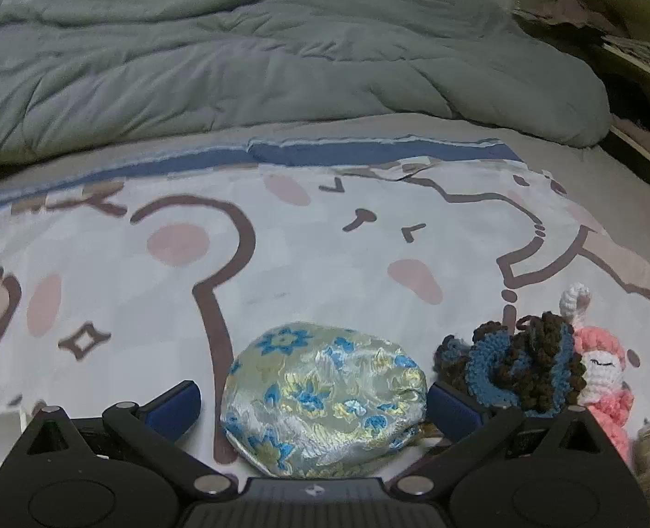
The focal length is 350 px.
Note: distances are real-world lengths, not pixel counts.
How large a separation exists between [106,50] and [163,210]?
36.2 centimetres

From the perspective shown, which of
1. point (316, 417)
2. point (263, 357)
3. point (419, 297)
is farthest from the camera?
point (419, 297)

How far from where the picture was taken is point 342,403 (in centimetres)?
13.3

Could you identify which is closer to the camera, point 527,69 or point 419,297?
point 419,297

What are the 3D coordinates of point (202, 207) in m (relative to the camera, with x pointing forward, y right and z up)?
(0.250, -0.093, 0.044)

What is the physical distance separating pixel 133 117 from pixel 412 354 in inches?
16.79

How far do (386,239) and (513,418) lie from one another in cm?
19.0

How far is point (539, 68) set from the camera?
0.681 metres

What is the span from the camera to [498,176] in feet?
1.218

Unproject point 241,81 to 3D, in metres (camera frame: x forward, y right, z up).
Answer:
(0.421, -0.111, 0.256)

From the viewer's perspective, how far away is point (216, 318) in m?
0.186

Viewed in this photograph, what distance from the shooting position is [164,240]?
221 mm

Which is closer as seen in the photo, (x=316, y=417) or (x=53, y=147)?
(x=316, y=417)

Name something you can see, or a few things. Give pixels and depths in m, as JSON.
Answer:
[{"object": "brocade pouch", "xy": [322, 399], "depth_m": 0.134}, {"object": "grey-green duvet", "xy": [204, 64], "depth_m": 0.396}, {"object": "pink crochet doll", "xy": [603, 382], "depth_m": 0.136}]

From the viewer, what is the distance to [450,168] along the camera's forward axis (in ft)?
1.170

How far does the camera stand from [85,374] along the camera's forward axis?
0.476ft

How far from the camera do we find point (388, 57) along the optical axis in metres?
0.499

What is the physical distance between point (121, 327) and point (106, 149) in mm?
322
